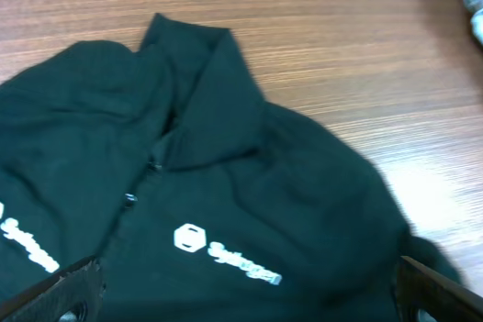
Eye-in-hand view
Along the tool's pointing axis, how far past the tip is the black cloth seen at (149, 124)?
16.5 cm

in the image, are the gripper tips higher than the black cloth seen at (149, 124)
no

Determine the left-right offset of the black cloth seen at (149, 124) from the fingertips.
left: 8.3 cm

